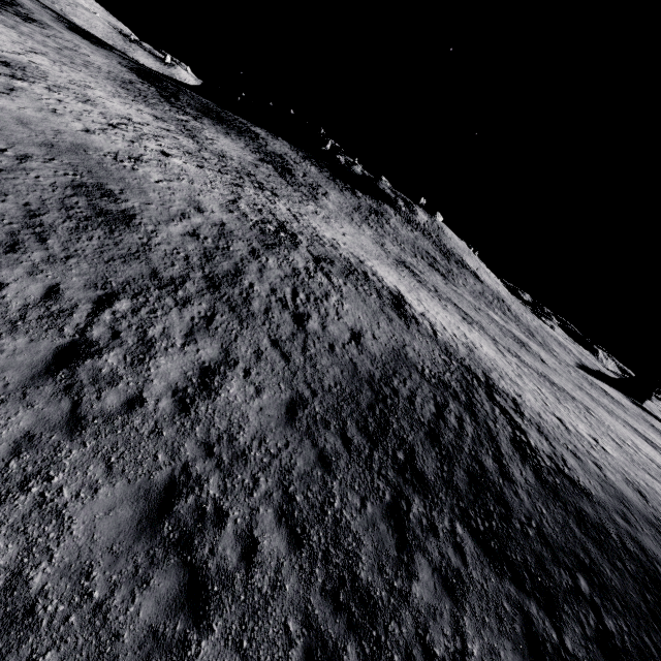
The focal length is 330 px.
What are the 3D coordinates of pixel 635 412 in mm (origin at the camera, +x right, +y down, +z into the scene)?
(52492, 14122, 56844)

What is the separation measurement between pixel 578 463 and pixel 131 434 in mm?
19653

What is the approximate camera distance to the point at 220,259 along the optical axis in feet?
48.1

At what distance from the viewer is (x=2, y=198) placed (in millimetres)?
10266

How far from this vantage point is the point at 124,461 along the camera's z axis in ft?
22.1

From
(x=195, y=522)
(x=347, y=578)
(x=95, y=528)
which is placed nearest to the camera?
(x=95, y=528)

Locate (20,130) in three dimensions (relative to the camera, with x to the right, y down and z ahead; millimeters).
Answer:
(-12839, -8267, 13672)

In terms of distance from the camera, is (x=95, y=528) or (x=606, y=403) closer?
(x=95, y=528)

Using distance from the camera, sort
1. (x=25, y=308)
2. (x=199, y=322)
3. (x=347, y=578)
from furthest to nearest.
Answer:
(x=199, y=322)
(x=25, y=308)
(x=347, y=578)

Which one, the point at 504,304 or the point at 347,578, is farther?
the point at 504,304

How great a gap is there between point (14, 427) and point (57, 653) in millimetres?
3801

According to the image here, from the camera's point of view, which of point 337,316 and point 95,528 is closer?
point 95,528

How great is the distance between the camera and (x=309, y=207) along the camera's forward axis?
4134 centimetres

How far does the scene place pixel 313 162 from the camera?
248ft

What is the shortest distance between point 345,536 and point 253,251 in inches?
536

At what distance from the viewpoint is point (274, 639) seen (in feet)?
18.9

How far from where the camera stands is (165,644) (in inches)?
201

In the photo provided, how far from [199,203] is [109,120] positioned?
9.94m

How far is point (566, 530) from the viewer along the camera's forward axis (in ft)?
38.2

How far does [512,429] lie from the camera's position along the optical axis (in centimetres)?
1600

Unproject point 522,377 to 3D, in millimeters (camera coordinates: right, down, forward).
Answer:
(14945, 3666, 25781)

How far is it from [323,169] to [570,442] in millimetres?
72899

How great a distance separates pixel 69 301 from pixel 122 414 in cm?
384
